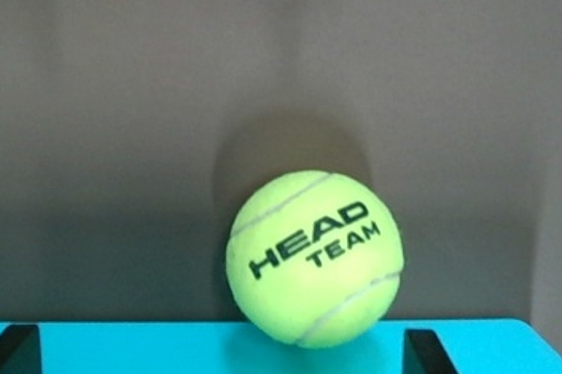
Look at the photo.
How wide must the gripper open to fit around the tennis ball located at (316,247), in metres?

0.062

